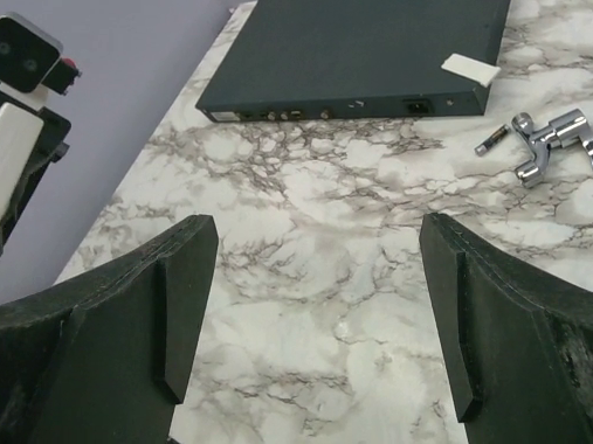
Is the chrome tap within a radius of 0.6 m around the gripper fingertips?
yes
